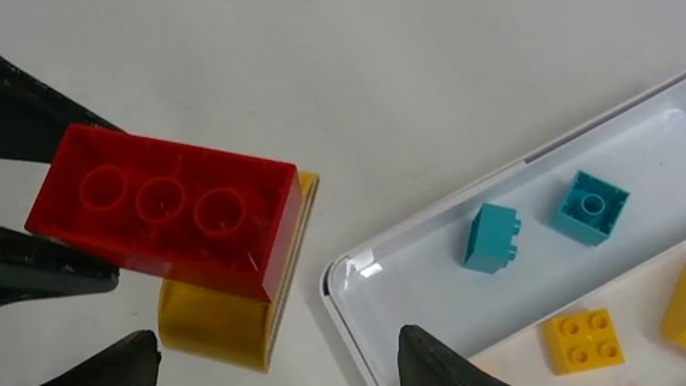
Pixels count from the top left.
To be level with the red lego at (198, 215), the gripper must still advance 2.0 centimetres.
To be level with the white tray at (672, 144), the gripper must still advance 20.0 centimetres.
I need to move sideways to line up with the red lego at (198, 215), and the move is 1.9 centimetres left.
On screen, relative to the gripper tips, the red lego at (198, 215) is higher.
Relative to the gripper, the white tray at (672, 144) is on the right.
